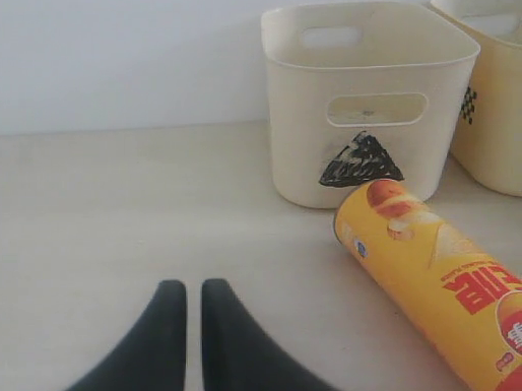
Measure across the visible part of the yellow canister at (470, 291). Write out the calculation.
Physical span ≈ 6.2 cm
Edges: (422, 333), (502, 265)
Span in pixels = √((502 - 422)² + (333 - 265)²) = 105 px
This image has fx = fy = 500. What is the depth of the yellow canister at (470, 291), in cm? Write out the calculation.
Distance from the camera = focal length × physical span / span in pixels = 500 × 6.2 / 105 = 29.5 cm
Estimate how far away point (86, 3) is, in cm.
60.1
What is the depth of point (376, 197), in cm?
37.9
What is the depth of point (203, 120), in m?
0.69
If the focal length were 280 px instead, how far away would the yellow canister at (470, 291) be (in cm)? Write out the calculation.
Distance from the camera = focal length × physical span / span in pixels = 280 × 6.2 / 105 = 16.5 cm
